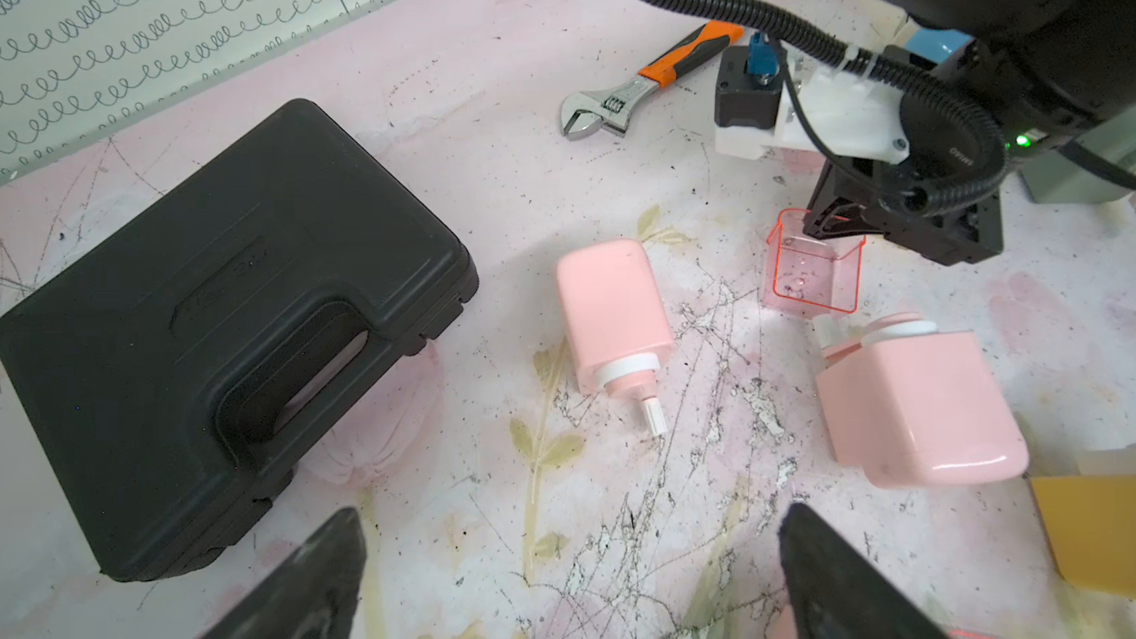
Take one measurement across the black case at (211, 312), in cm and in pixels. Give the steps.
True span ≈ 18.6 cm
Opposite edges: (138, 215), (312, 447)
Span in the image = √((312 - 138)² + (447 - 215)²) = 290 px
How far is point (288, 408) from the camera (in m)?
0.306
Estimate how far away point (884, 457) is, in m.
0.229
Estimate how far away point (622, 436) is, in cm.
29.2
